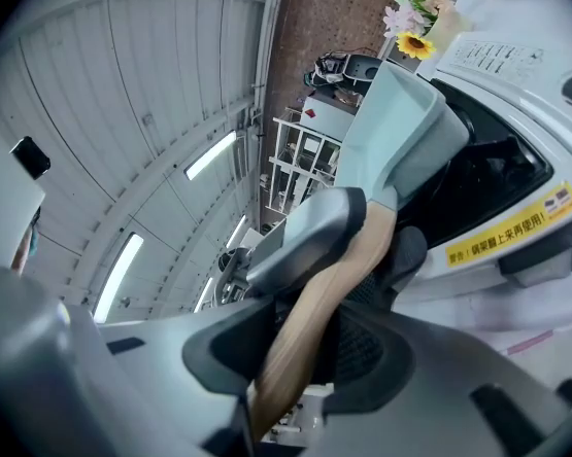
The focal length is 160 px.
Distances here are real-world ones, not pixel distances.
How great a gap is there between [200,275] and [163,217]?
2.574 m

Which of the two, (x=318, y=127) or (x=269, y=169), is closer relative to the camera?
(x=318, y=127)

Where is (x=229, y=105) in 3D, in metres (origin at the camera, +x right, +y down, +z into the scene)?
(-1.130, -2.324, 2.422)

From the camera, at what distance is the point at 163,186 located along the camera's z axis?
6.627ft

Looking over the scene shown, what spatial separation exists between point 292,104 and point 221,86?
1.429 m

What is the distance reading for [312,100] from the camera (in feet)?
6.701

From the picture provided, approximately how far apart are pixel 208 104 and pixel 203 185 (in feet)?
5.158

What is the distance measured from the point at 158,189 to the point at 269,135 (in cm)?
276.0

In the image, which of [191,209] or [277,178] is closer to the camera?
[191,209]

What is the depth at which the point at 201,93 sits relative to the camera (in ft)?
5.744

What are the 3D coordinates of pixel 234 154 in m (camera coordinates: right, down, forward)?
(-1.193, -1.659, 3.267)

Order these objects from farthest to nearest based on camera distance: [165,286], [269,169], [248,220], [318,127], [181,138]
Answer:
[248,220], [269,169], [165,286], [318,127], [181,138]

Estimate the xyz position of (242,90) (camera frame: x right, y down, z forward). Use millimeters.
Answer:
(-951, -2813, 2496)

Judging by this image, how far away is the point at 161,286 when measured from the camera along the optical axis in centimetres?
269.7

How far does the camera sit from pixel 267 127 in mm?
3321

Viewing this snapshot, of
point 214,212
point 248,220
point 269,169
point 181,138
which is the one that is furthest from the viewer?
point 248,220

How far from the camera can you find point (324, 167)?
3.259 m

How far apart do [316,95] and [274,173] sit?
203.9cm

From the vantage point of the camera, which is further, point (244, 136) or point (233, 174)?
point (233, 174)

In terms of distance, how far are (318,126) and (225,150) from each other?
2.066 m

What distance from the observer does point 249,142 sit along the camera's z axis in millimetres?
3382

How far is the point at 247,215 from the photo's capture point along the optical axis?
496.8cm

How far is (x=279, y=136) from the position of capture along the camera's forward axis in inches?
111.41
